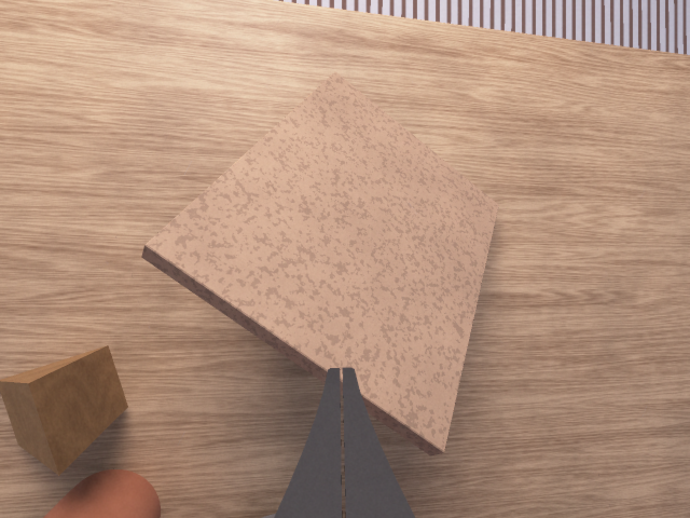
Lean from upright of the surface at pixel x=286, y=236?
55 degrees

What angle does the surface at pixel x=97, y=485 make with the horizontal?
87 degrees

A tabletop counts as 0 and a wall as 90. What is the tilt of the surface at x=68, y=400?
90 degrees

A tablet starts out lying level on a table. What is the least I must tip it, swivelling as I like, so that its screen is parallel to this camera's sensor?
11 degrees

